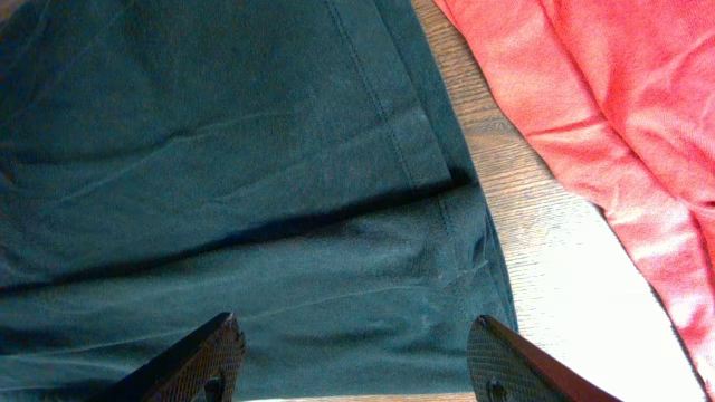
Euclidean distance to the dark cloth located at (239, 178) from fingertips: 17.2 cm
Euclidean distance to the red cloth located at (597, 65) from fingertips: 15.4 cm
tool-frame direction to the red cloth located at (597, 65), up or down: up
